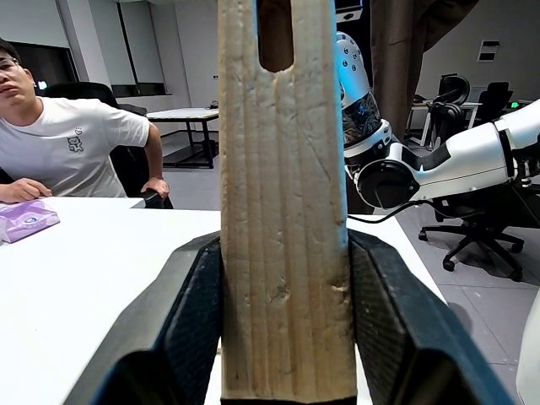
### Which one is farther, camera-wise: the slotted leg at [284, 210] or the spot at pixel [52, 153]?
The spot at pixel [52, 153]

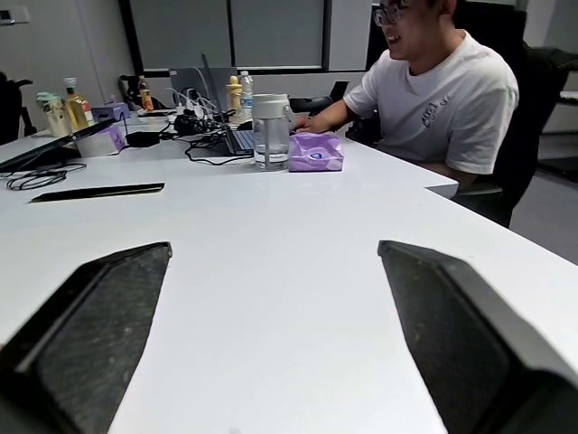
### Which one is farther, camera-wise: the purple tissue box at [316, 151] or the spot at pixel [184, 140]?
The spot at pixel [184, 140]

